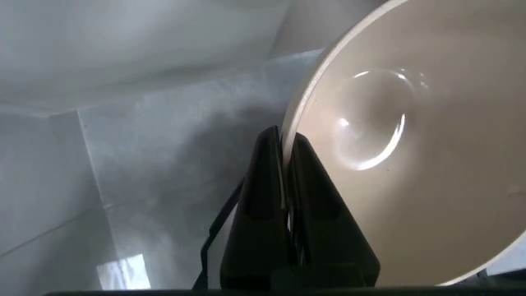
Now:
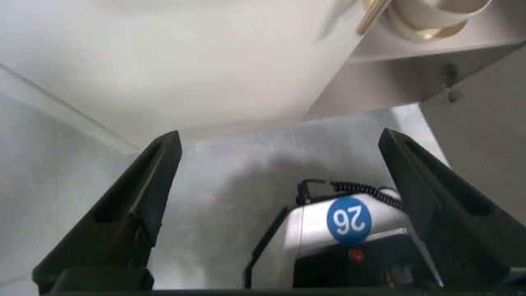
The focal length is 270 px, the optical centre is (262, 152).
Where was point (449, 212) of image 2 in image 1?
on the gripper
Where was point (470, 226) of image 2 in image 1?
on the gripper
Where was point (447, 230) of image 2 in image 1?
on the gripper
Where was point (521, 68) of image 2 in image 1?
out of view
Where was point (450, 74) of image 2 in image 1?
out of view
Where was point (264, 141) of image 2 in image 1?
[228, 86]
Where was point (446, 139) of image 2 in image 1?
hidden
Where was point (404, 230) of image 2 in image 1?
hidden
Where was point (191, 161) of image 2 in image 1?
[140, 116]
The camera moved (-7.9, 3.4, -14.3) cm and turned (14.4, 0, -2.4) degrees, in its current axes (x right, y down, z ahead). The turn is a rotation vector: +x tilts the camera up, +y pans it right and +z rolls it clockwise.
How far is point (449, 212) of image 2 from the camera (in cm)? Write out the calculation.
In image 1: it moves with the camera, so can't triangulate
Estimated depth ≈ 9.2 cm
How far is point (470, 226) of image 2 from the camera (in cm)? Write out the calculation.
In image 1: it moves with the camera, so can't triangulate
Estimated depth ≈ 8.4 cm
